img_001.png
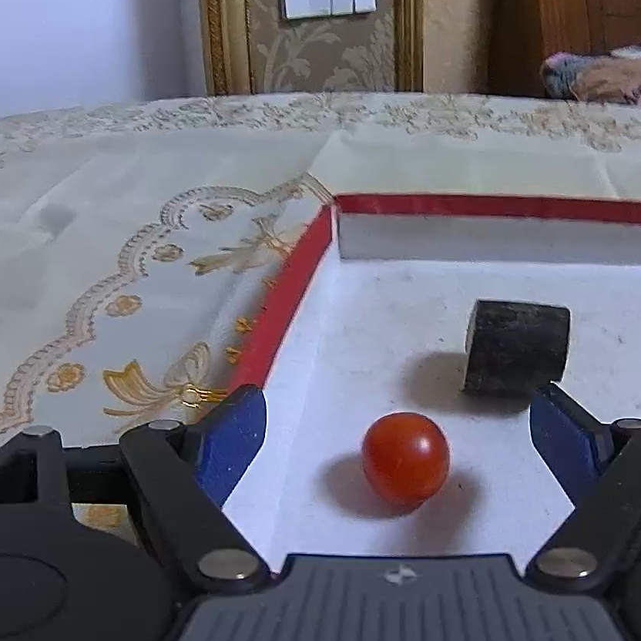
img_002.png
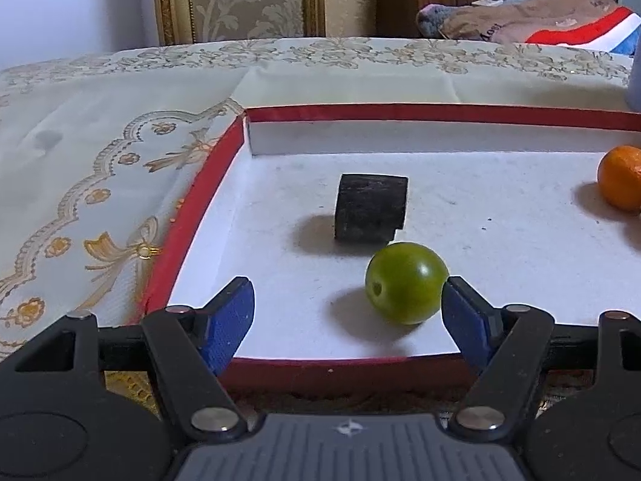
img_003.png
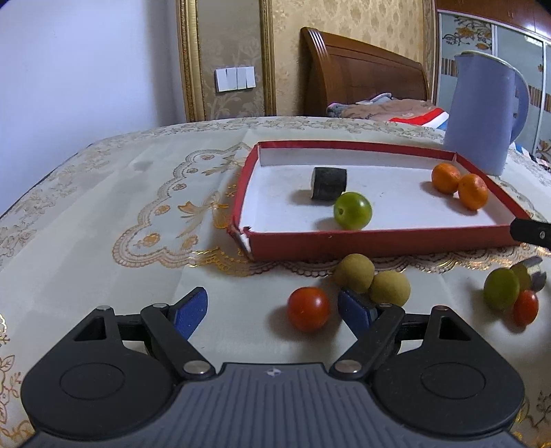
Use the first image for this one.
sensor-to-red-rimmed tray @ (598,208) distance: 27.2cm
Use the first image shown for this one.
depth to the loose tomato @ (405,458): 15.7cm
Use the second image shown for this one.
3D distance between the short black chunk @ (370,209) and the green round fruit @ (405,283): 5.0cm
